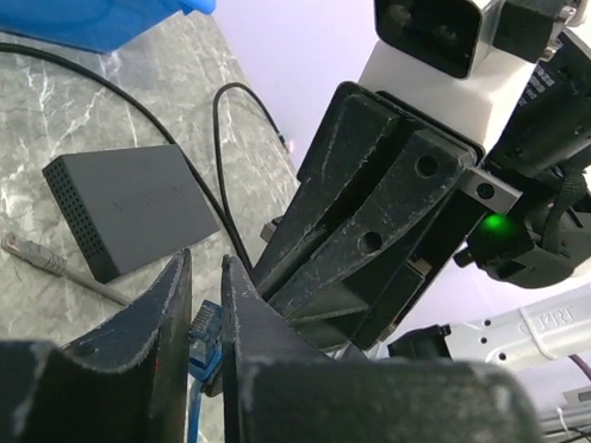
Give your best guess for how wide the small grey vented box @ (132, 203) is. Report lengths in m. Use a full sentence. From the image, the width of the small grey vented box @ (132, 203) is estimated at 0.098 m.
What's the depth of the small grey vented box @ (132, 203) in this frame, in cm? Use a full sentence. Relative to the camera, the small grey vented box @ (132, 203) sits at a depth of 38.3 cm.
